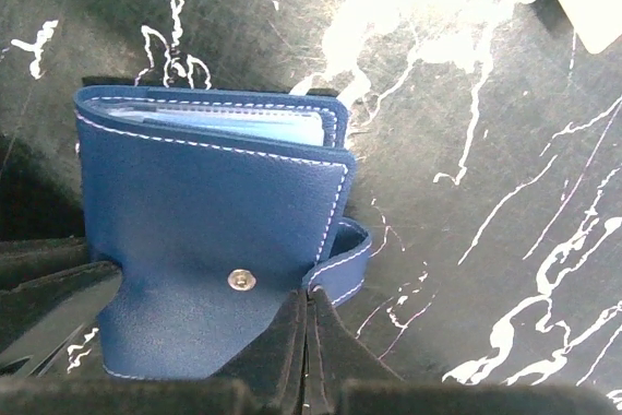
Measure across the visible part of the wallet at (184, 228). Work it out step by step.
Actual size ≈ 7.8 cm
Edge pixels: (87, 237), (343, 215)
Apparent size = √((343 - 87)² + (237 - 215)²) = 257 px
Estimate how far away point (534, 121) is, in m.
0.16
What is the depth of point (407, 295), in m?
0.20
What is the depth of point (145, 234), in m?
0.14
